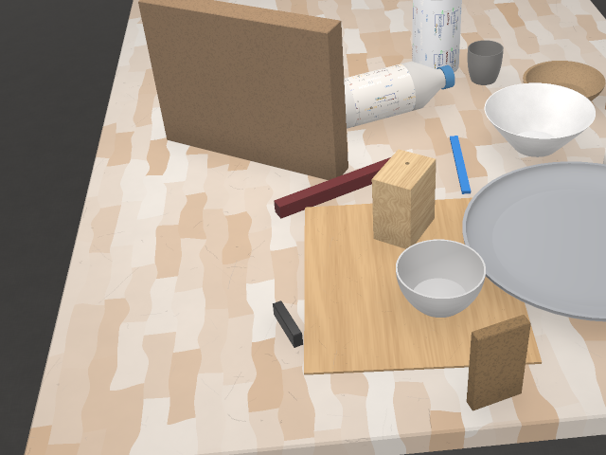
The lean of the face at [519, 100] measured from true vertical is 36°.
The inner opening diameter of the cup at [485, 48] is 45 mm.
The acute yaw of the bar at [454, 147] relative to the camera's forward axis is 4°.
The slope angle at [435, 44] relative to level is 90°.
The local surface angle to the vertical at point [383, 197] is 0°.
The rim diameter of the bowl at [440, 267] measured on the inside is 82 mm.
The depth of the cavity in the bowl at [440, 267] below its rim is 38 mm.
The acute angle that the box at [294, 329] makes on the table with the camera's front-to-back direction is 21°.
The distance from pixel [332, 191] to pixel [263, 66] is 162 mm.
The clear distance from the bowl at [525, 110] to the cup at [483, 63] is 87 mm.
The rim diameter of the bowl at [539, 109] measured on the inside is 126 mm.
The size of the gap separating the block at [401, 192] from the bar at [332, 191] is 59 mm.
